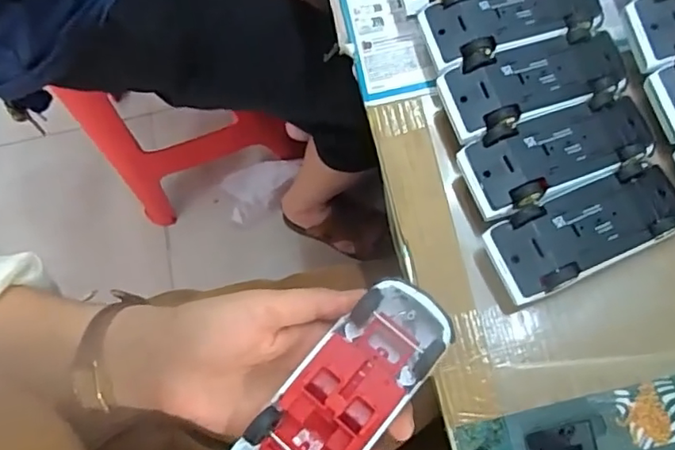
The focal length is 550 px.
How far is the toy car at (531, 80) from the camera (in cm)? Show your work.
Edges: (446, 110), (619, 50)
True span ≈ 12.9 cm
Span in the image = √((619 − 446)² + (110 − 50)²) = 183 px
Distance = focal length × true span / span in the image = 550 × 12.9 / 183 = 38.8 cm
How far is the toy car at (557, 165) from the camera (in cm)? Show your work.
Edges: (469, 188), (642, 116)
True span ≈ 12.7 cm
Span in the image = √((642 − 469)² + (188 − 116)²) = 187 px
Distance = focal length × true span / span in the image = 550 × 12.7 / 187 = 37.4 cm
